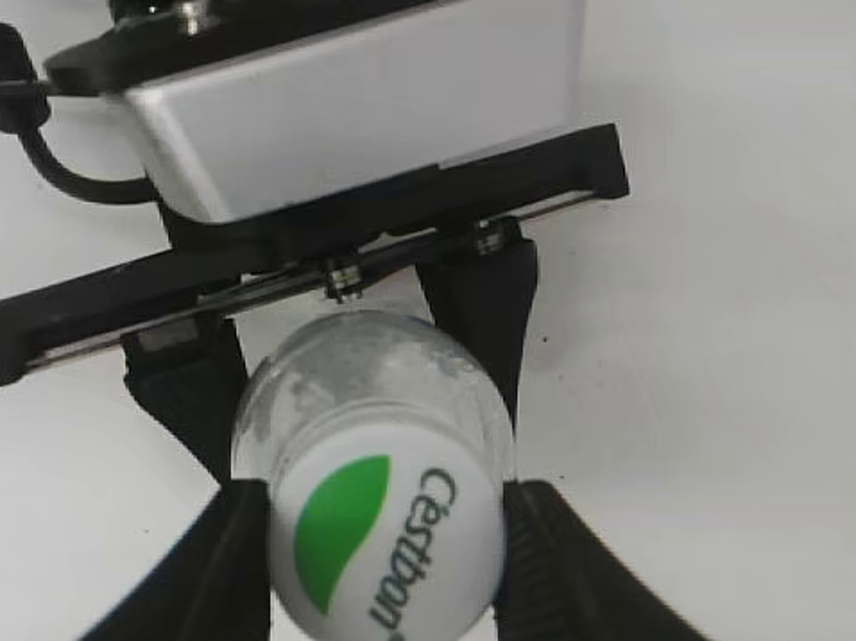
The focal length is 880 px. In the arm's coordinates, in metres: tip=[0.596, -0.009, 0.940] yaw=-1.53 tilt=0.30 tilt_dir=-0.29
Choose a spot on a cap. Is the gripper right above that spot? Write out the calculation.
Cap: pixel (384, 552)
Spot straight below the gripper: (387, 550)
Error right in the image ≈ -0.002 m
Error up in the image ≈ 0.002 m
Image right, in the arm's axes = (cos(yaw), sin(yaw)) = (cos(-1.53), sin(-1.53)) = (0.041, -0.999)
Image up, in the arm's axes = (-sin(yaw), cos(yaw)) = (0.999, 0.041)
Move = error right * image right + error up * image up = -0.002 * (0.041, -0.999) + 0.002 * (0.999, 0.041) = (0.002, 0.002) m
Goal = tip + move = (0.596, -0.009) + (0.002, 0.002) = (0.598, -0.007) m
Length of the move = sqrt(0.002^2 + 0.002^2) = 0.003 m
Lined up (within 0.02 m)? 0.003 < 0.02, so yes
